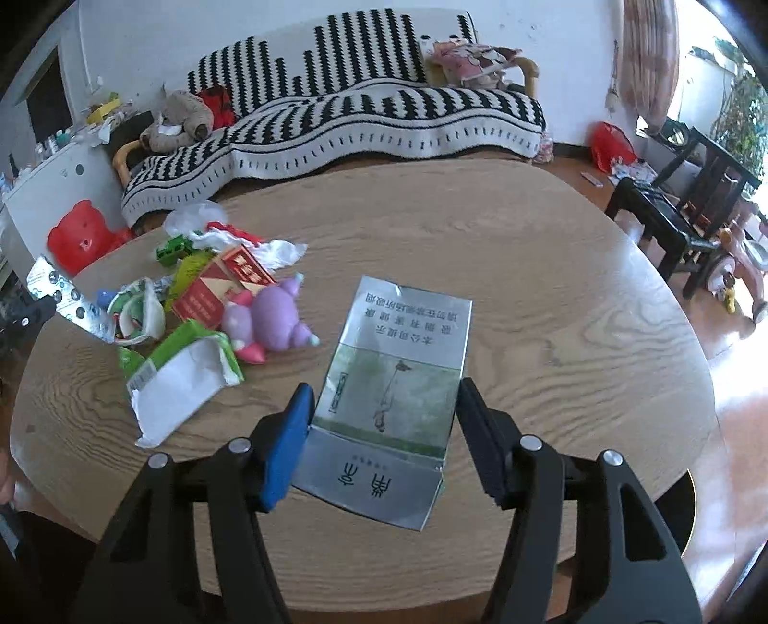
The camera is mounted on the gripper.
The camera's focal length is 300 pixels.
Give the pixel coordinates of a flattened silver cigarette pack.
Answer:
(394, 384)
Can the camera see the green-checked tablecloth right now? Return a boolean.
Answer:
false
